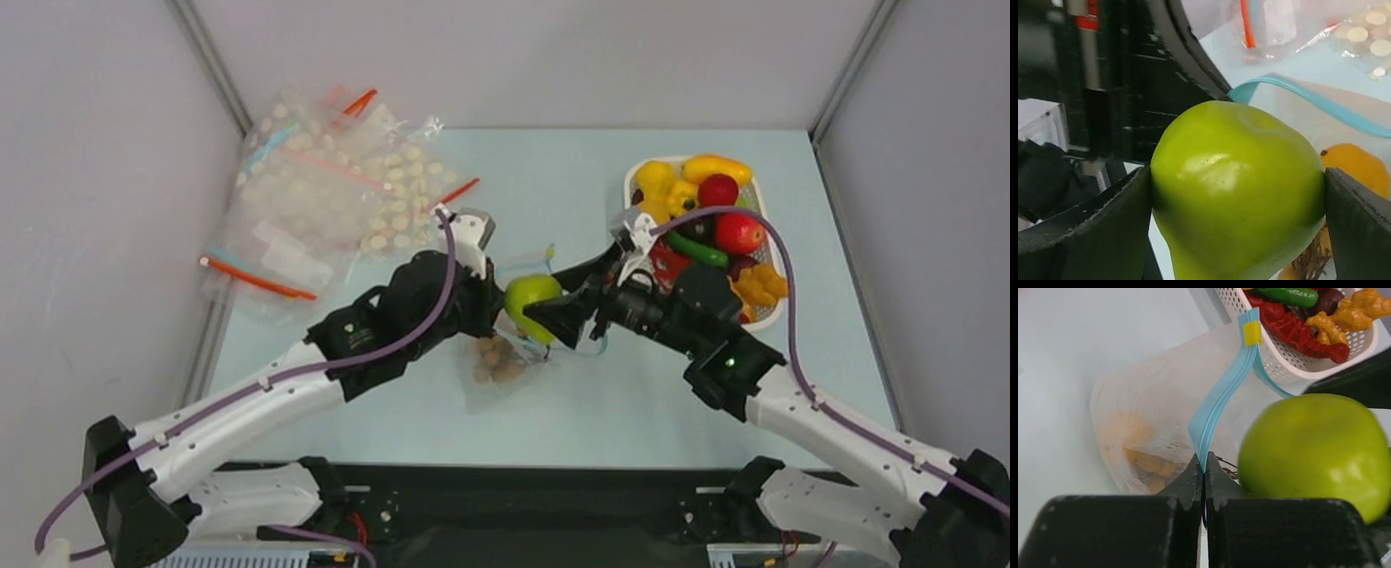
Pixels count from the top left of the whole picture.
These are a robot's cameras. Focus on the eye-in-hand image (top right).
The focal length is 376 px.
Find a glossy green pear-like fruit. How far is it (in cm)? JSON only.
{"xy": [1236, 205], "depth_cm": 12.1}
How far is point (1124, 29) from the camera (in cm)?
15.3
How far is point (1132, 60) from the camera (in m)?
0.17
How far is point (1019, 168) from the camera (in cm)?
41.5
